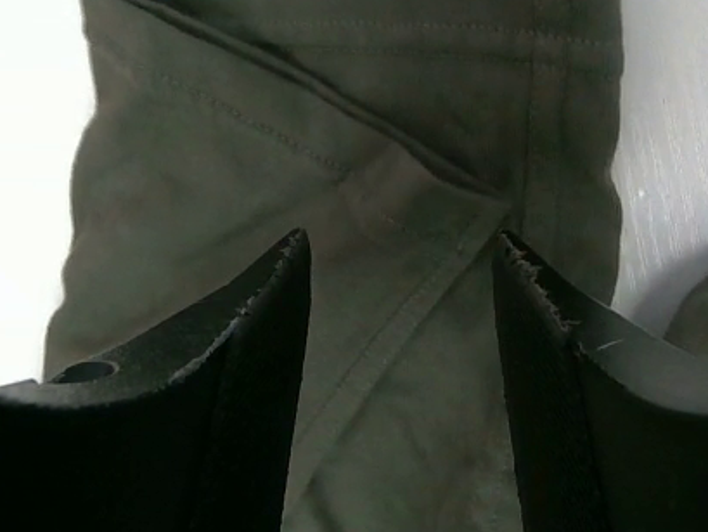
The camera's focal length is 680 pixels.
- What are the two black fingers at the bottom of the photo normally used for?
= Gripping and picking things up
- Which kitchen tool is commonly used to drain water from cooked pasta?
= A colander
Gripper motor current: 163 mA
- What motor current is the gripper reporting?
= The gripper motor current is 163 mA.
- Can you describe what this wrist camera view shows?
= A dark olive-green piece of fabric with stitched seams lies on a pale surface, with part of it folded over diagonally. Two black gripper fingers with worn edges reach in from the bottom of the view.
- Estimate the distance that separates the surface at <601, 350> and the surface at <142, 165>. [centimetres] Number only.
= 14.1
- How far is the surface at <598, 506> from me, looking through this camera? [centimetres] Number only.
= 7.7
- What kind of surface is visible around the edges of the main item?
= A pale, whitish surface
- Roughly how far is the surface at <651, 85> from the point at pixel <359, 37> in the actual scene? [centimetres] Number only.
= 7.0
